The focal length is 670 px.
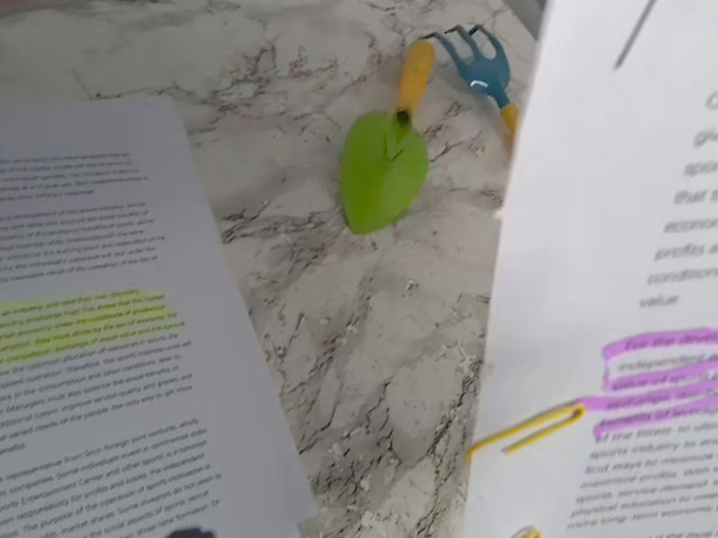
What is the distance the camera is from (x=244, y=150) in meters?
0.522

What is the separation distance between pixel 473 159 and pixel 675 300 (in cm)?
49.1

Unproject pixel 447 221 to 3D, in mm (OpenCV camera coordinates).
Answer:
(78, -38, 562)

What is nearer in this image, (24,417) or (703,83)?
(703,83)

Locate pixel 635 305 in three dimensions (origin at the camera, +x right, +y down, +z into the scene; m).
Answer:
(0.055, 0.007, 0.128)

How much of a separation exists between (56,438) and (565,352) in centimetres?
33.2

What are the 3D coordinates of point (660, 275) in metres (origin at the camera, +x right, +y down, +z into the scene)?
(0.059, 0.001, 0.123)

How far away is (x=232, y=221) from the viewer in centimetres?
49.2

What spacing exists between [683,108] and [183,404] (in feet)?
1.220

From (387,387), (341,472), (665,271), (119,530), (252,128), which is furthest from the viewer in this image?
(252,128)

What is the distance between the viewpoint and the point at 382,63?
0.622 m

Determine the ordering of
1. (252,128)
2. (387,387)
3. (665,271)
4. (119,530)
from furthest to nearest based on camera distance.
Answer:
(252,128) → (387,387) → (119,530) → (665,271)

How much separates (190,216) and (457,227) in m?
0.210

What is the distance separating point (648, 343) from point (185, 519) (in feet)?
1.056

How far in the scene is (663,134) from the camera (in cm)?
10.3

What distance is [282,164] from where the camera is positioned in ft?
1.737

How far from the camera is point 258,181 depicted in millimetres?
515

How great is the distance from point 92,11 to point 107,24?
14mm

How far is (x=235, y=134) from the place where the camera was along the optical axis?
1.730ft

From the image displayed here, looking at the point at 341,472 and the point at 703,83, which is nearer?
the point at 703,83

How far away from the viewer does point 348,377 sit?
469mm

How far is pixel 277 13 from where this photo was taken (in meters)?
0.602
